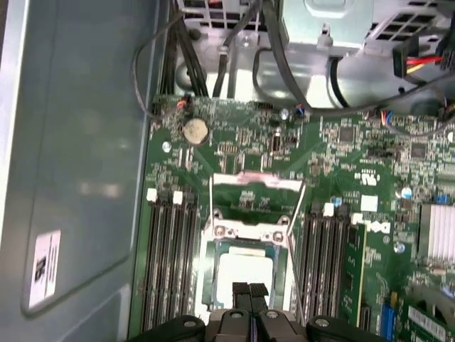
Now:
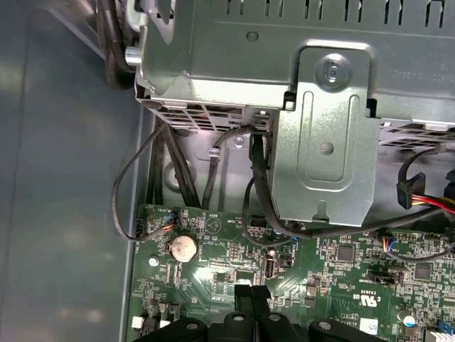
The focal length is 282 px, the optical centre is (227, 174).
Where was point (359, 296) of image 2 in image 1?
[360, 175]
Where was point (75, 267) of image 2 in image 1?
[102, 95]
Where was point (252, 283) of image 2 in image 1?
[259, 166]
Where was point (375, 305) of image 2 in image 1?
[374, 183]
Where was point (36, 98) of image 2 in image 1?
out of view
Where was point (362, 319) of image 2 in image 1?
[363, 196]
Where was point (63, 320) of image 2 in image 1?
[92, 137]
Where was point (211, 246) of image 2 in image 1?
[221, 131]
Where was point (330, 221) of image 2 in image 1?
[334, 42]
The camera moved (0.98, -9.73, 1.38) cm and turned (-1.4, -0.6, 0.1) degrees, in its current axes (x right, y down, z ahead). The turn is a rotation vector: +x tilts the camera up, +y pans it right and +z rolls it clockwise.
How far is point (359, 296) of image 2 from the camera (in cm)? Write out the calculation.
In image 1: (360, 175)
Lens distortion: small
With the camera's turn undone = (360, 175) rotated by (1.4, 0.6, -0.1) degrees = (364, 168)
Shift in y = 168 − 296 = -128 px
Pixels from centre = 168 − 174 = -6 px
Depth = (focal length × move down − pixels from centre × move ahead) / shift = (282 × (-9.73) − (-6) × 1.38) / (-128) = (-2743.86 − (-8.28)) / (-128) = -2735.58 / (-128) = 21.4 cm
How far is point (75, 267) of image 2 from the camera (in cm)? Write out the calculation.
In image 1: (102, 95)
Lens distortion: small
With the camera's turn undone = (102, 95) rotated by (1.4, 0.6, -0.1) degrees = (104, 88)
Shift in y = 88 − 267 = -179 px
Pixels from centre = 88 − 174 = -86 px
Depth = (focal length × move down − pixels from centre × move ahead) / shift = (282 × (-9.73) − (-86) × 1.38) / (-179) = (-2743.86 − (-118.68)) / (-179) = -2625.18 / (-179) = 14.7 cm
